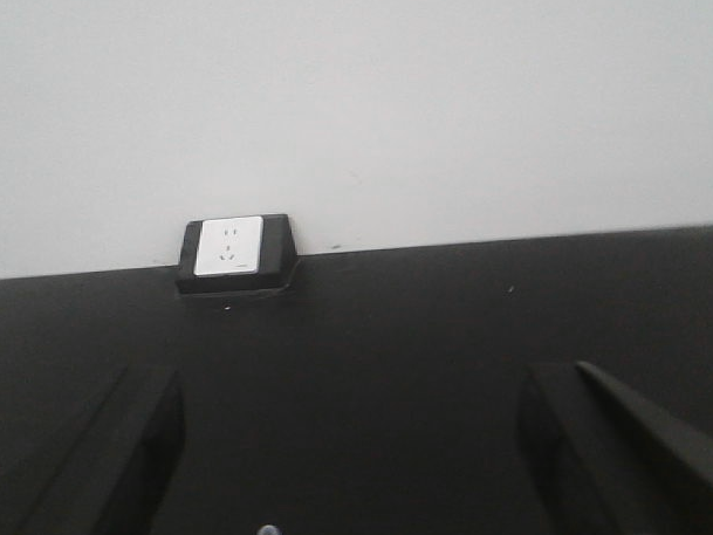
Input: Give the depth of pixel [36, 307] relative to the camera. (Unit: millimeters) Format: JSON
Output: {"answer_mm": 791}
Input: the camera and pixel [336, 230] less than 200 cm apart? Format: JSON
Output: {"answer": true}
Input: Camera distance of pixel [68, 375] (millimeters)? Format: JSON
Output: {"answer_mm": 633}
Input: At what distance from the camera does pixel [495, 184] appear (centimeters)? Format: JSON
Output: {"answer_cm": 72.7}
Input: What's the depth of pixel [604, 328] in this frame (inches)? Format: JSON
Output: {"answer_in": 22.2}
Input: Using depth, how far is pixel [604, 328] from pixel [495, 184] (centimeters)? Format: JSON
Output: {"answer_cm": 24.0}
